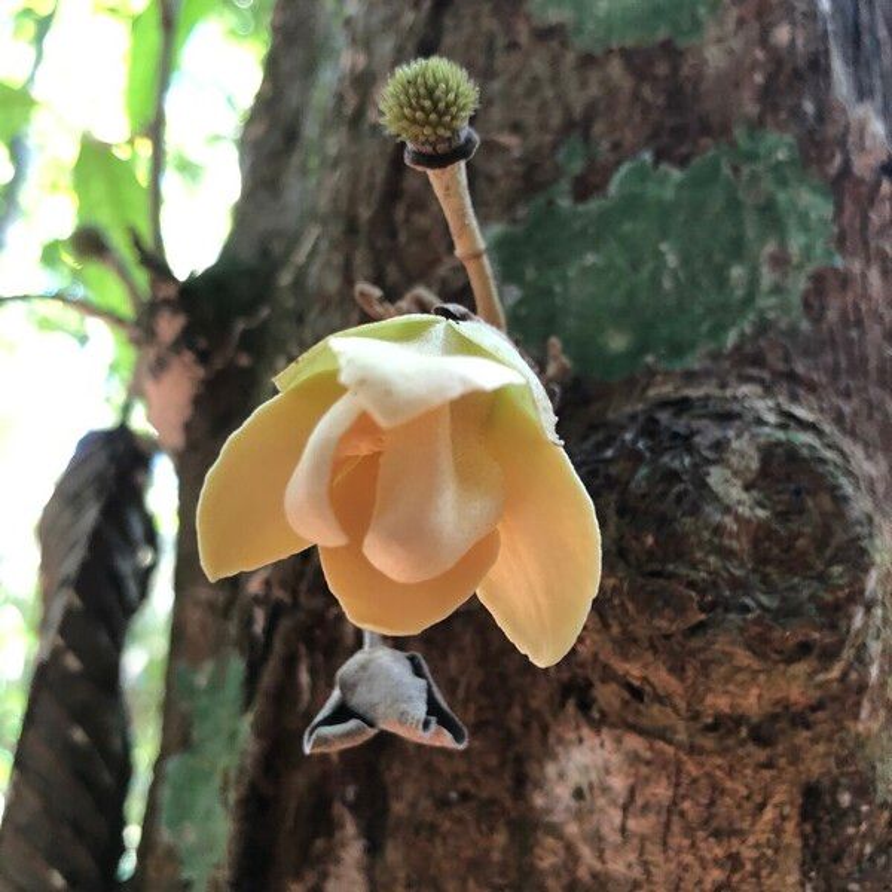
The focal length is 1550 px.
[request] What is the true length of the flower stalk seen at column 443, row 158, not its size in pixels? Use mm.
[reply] The actual length of the flower stalk seen at column 443, row 158 is close to 34 millimetres.
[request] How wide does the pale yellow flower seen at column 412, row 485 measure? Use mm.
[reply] In reality, the pale yellow flower seen at column 412, row 485 is 45 millimetres wide.
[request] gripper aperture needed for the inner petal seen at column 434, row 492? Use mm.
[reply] The physical width of the inner petal seen at column 434, row 492 comes out to 15 millimetres.
